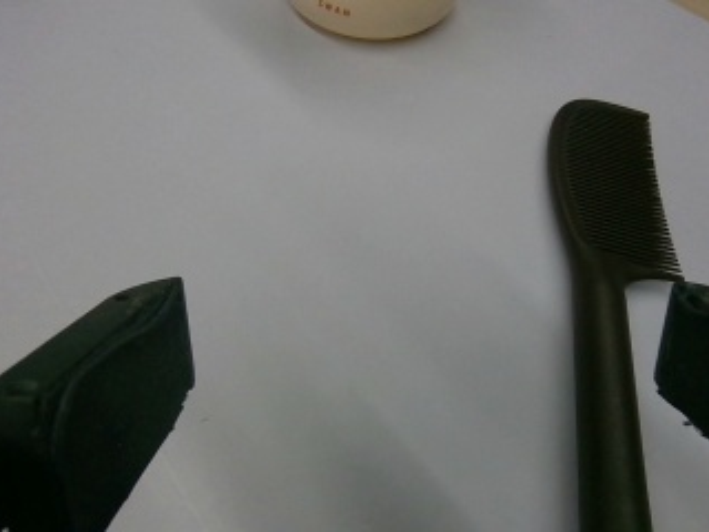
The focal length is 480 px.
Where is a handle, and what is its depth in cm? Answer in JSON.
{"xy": [612, 482], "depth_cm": 13.9}
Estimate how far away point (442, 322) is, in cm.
17.7
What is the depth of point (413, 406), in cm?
16.0
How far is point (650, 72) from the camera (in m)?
0.265
